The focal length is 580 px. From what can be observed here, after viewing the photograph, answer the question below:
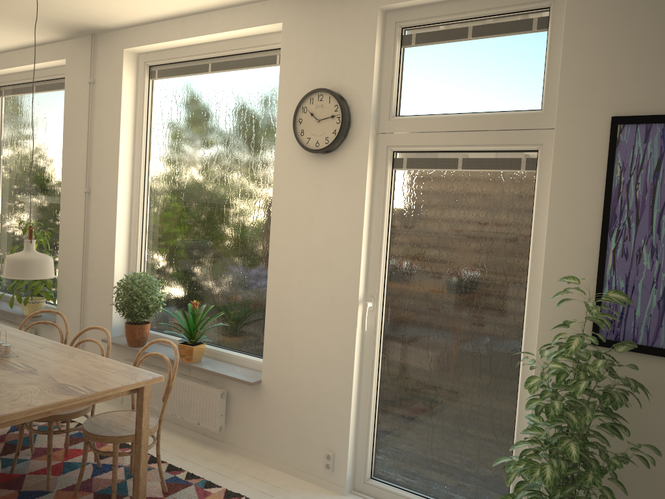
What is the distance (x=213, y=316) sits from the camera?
12.8 ft

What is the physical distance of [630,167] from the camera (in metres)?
2.45

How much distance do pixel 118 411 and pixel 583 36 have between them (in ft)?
10.0

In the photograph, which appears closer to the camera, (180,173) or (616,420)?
(616,420)

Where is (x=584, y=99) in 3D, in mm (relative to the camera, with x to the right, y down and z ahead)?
(1120, -650, 2562)

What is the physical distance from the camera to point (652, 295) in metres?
2.41

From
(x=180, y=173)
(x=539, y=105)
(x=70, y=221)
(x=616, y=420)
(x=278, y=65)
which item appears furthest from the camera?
(x=70, y=221)

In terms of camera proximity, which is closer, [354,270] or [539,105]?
[539,105]

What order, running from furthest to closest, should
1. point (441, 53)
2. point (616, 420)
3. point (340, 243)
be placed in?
point (340, 243), point (441, 53), point (616, 420)

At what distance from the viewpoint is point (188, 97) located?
4240 mm

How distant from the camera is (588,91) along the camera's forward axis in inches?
101

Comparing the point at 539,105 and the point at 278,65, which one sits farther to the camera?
the point at 278,65

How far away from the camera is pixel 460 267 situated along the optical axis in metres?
3.02

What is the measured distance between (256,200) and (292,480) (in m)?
1.78

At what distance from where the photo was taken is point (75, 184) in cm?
476

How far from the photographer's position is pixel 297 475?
137 inches

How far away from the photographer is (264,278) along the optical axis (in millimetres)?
3850

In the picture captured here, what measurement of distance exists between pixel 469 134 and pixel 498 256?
640mm

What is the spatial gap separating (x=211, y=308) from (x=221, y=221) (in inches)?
24.8

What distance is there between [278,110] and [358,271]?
1.13m

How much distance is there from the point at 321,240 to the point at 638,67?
1804 mm

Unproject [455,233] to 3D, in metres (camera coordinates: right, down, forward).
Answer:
(0.65, -0.06, 3.03)

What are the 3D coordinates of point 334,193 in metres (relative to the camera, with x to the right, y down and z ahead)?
(0.01, -0.30, 3.32)
